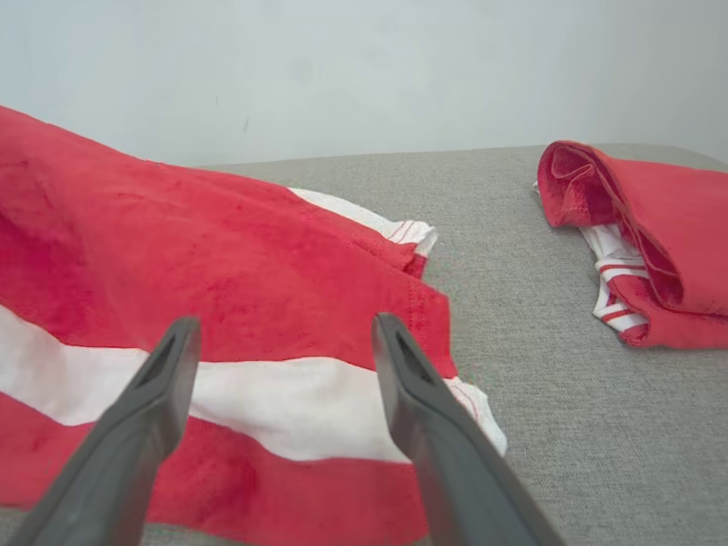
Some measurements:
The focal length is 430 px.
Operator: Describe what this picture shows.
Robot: Two dark gripper fingers are seen in front of a spread-out red and white cloth item on a gray surface, with another bunched red and white cloth item to the right and a pale wall behind.
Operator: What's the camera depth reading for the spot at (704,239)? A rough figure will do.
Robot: 228 millimeters
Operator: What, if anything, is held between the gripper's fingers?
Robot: The gripper's fingers are open and not gripping anything.
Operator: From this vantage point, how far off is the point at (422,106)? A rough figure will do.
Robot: 592 millimeters
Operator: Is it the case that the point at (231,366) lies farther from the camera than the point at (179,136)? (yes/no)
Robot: No
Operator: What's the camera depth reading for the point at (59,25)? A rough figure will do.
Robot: 509 millimeters
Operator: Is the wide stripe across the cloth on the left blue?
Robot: No, the wide stripe across that cloth is white.
